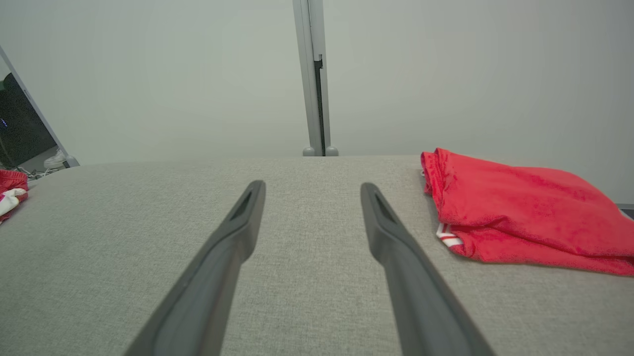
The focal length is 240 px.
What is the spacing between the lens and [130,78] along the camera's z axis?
70.3 centimetres

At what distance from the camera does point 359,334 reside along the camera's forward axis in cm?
18.4

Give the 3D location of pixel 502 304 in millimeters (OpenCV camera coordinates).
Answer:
(156, 109, 194)

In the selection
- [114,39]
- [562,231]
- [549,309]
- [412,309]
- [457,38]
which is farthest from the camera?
[114,39]

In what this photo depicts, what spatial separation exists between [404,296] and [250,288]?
193 mm

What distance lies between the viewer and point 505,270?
0.218 meters

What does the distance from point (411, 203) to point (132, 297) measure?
319 millimetres

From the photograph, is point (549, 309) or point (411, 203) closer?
point (549, 309)

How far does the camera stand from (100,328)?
0.204 metres

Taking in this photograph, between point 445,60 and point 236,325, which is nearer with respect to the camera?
point 236,325

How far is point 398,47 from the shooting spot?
1.847 feet

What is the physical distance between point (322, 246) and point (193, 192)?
0.230 m

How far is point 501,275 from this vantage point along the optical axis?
8.43 inches

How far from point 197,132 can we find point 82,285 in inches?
23.68

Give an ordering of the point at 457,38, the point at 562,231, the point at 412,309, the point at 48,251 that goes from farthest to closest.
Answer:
the point at 457,38, the point at 48,251, the point at 562,231, the point at 412,309

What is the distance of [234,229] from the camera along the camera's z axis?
79mm

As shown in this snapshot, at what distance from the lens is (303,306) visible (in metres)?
0.206

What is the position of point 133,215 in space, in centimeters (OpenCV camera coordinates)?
(-25.4, 5.8, 33.2)

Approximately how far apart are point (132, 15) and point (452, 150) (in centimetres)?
93.7

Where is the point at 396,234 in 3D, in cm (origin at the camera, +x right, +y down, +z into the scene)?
(2.7, 2.0, 7.9)

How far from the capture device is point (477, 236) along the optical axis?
0.777ft

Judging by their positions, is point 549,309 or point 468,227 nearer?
point 549,309

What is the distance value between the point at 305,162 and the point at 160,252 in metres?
0.251
